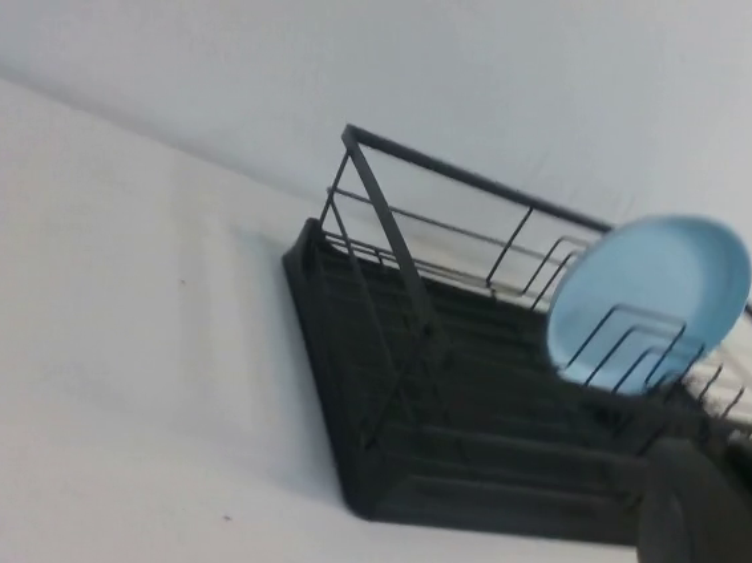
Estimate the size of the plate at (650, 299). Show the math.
True size ≈ 17.8 cm
Edges: (560, 372), (732, 232)
Apparent size = √((732 − 560)² + (372 − 232)²) = 222 px
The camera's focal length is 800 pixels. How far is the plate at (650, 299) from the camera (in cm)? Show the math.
Depth = focal length × true size ÷ apparent size = 800 × 17.8 ÷ 222 = 64.1 cm
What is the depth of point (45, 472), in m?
0.395
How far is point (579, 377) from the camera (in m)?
0.708
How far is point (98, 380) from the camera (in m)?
0.455
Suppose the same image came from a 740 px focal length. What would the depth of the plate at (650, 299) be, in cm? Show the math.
Depth = focal length × true size ÷ apparent size = 740 × 17.8 ÷ 222 = 59.3 cm
